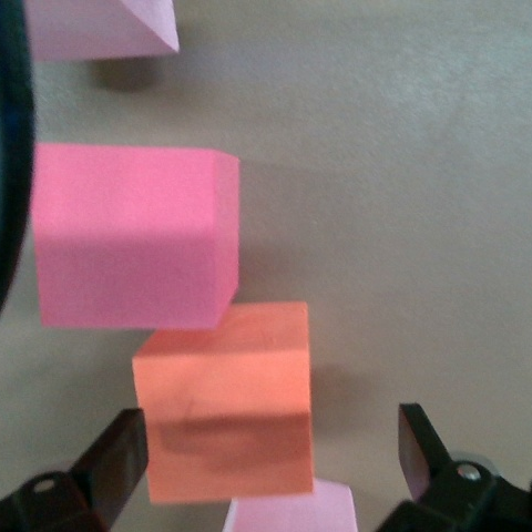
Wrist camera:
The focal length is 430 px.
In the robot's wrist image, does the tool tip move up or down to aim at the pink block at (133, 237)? up
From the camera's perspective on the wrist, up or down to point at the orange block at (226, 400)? up
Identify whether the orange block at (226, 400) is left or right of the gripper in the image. left
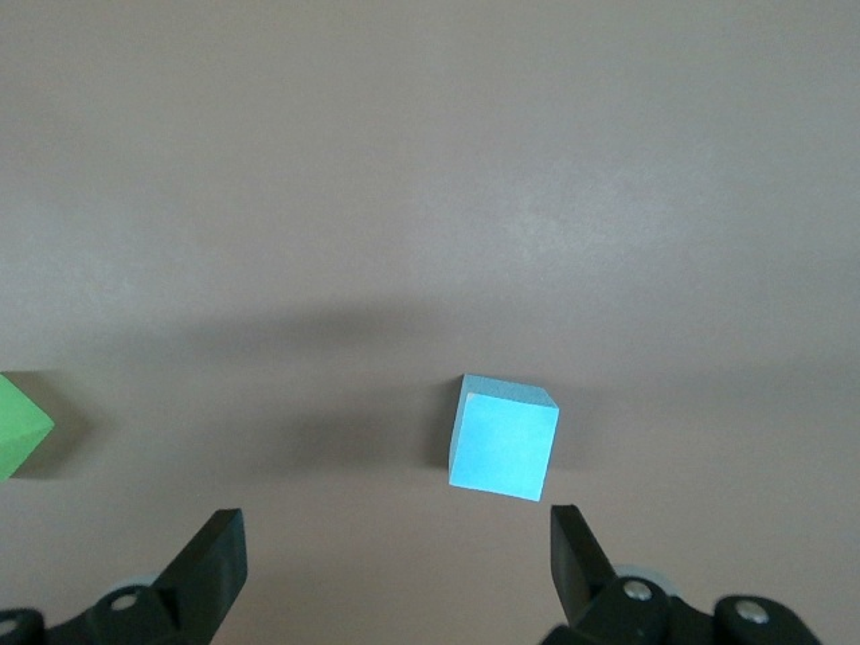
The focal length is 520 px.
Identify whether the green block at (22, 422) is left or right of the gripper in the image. left
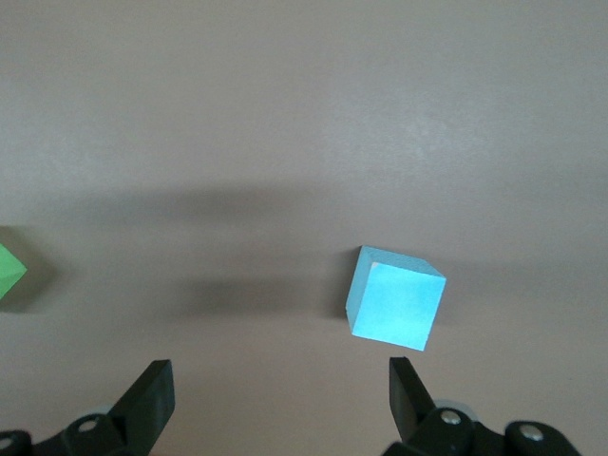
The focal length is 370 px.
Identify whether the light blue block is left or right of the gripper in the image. right
